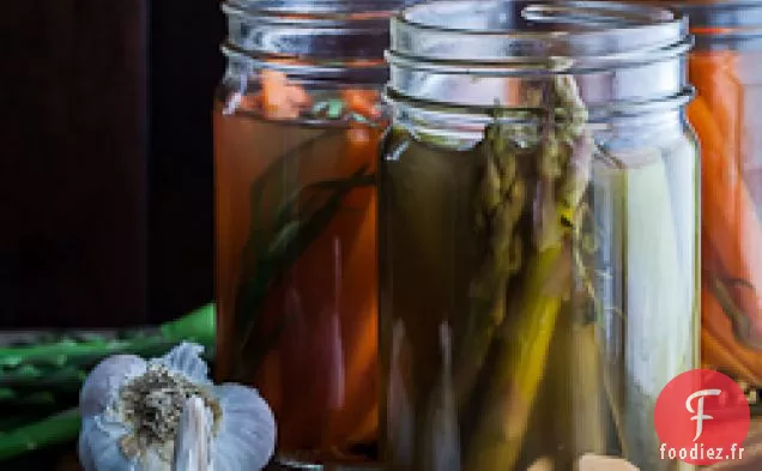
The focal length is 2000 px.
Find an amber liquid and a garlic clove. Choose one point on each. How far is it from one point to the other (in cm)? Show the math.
Amber liquid: at (306, 285), depth: about 54.5 cm
Garlic clove: at (108, 382), depth: about 53.3 cm
Offset in the image plane: about 5.8 cm
Depth offset = 54.5 - 53.3 = 1.2 cm
Straight-line distance = sqrt(offset in the image plane^2 + depth offset^2) = sqrt(5.8^2 + 1.2^2) = 5.9 cm
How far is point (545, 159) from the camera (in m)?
0.478
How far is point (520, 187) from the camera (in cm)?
47.8
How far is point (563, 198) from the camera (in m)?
0.477
